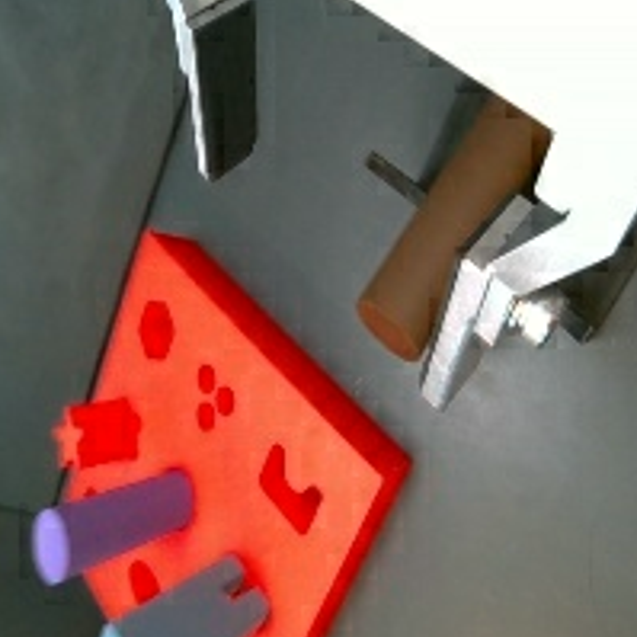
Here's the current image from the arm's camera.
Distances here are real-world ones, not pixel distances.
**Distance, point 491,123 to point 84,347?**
I get 39.2 centimeters.

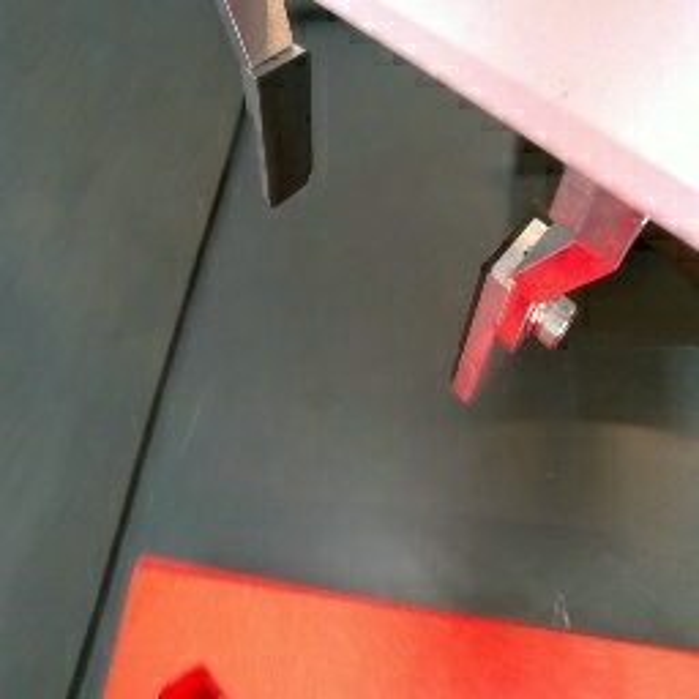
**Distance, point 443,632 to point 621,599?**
I get 8.8 centimeters.

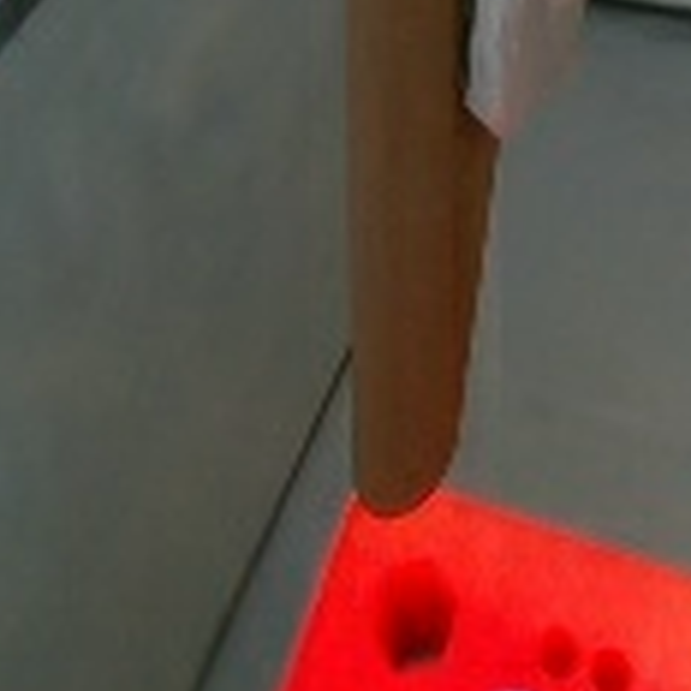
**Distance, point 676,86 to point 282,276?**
I get 27.4 centimeters.

